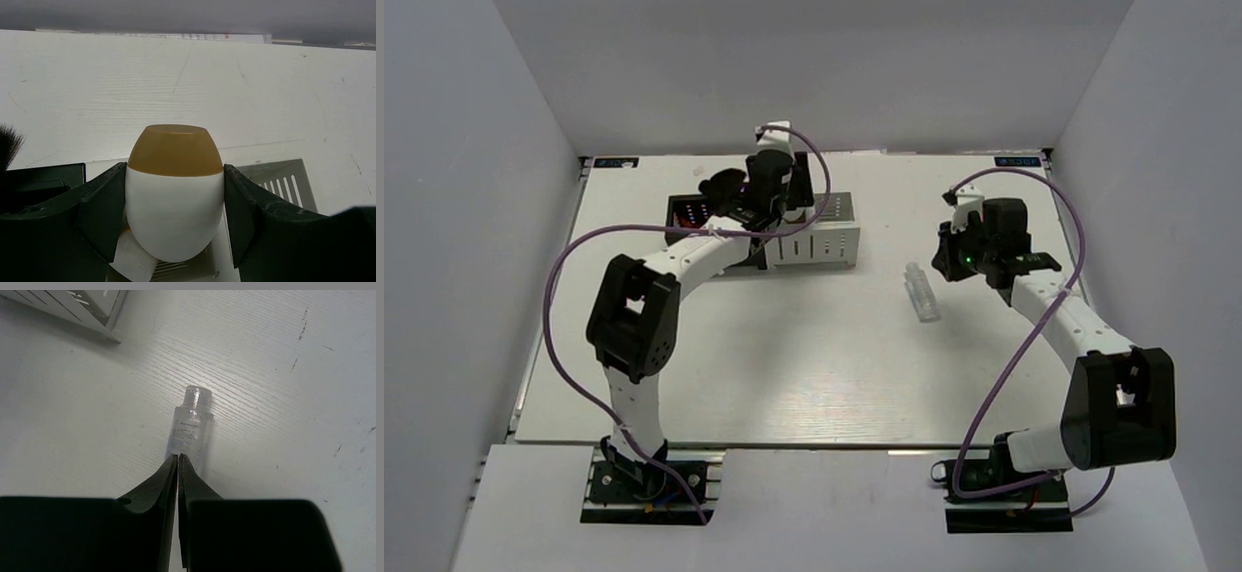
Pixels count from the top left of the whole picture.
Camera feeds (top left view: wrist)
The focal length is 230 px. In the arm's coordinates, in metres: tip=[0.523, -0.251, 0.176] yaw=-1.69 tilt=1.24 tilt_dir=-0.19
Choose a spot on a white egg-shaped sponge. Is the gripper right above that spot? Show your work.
White egg-shaped sponge: at (175, 199)
Where the gripper would land: (175, 168)
Gap right in the picture ~ -0.003 m
Gap up in the picture ~ -0.023 m
Picture right, in the arm's axes = (cos(yaw), sin(yaw)) = (cos(-1.69), sin(-1.69)) = (-0.119, -0.993)
Picture up, in the arm's axes = (-sin(yaw), cos(yaw)) = (0.993, -0.119)
Move = gap right * picture right + gap up * picture up = -0.003 * (-0.119, -0.993) + (-0.023) * (0.993, -0.119) = (-0.022, 0.006) m
Target = tip + move = (0.523, -0.251) + (-0.022, 0.006) = (0.501, -0.245) m
Distance to move = sqrt((-0.022)**2 + 0.006**2) = 0.023 m
Lined up (within 0.02 m)? 0.023 >= 0.02, so no
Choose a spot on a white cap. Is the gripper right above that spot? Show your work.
White cap: at (132, 263)
Where the gripper would land: (175, 168)
Gap right in the picture ~ -0.023 m
Gap up in the picture ~ -0.057 m
Picture right, in the arm's axes = (cos(yaw), sin(yaw)) = (cos(-1.69), sin(-1.69)) = (-0.119, -0.993)
Picture up, in the arm's axes = (-sin(yaw), cos(yaw)) = (0.993, -0.119)
Move = gap right * picture right + gap up * picture up = -0.023 * (-0.119, -0.993) + (-0.057) * (0.993, -0.119) = (-0.054, 0.030) m
Target = tip + move = (0.523, -0.251) + (-0.054, 0.030) = (0.469, -0.221) m
Distance to move = sqrt((-0.054)**2 + 0.030**2) = 0.062 m
Lined up (within 0.02 m)? 0.062 >= 0.02, so no
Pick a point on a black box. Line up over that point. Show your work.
Black box: at (35, 183)
Where the gripper would land: (175, 168)
Gap right in the picture ~ -0.093 m
Gap up in the picture ~ -0.009 m
Picture right, in the arm's axes = (cos(yaw), sin(yaw)) = (cos(-1.69), sin(-1.69)) = (-0.119, -0.993)
Picture up, in the arm's axes = (-sin(yaw), cos(yaw)) = (0.993, -0.119)
Move = gap right * picture right + gap up * picture up = -0.093 * (-0.119, -0.993) + (-0.009) * (0.993, -0.119) = (0.002, 0.093) m
Target = tip + move = (0.523, -0.251) + (0.002, 0.093) = (0.525, -0.158) m
Distance to move = sqrt(0.002**2 + 0.093**2) = 0.093 m
Lined up before the move (within 0.02 m)? 0.093 >= 0.02, so no
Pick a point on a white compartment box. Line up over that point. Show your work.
White compartment box: at (284, 179)
Where the gripper would land: (175, 168)
Gap right in the picture ~ 0.115 m
Gap up in the picture ~ 0.008 m (measured parallel to the ground, though from here the point appears below the landing spot)
Picture right, in the arm's axes = (cos(yaw), sin(yaw)) = (cos(-1.69), sin(-1.69)) = (-0.119, -0.993)
Picture up, in the arm's axes = (-sin(yaw), cos(yaw)) = (0.993, -0.119)
Move = gap right * picture right + gap up * picture up = 0.115 * (-0.119, -0.993) + 0.008 * (0.993, -0.119) = (-0.006, -0.115) m
Target = tip + move = (0.523, -0.251) + (-0.006, -0.115) = (0.517, -0.366) m
Distance to move = sqrt((-0.006)**2 + (-0.115)**2) = 0.115 m
Lined up before the move (within 0.02 m)? 0.115 >= 0.02, so no
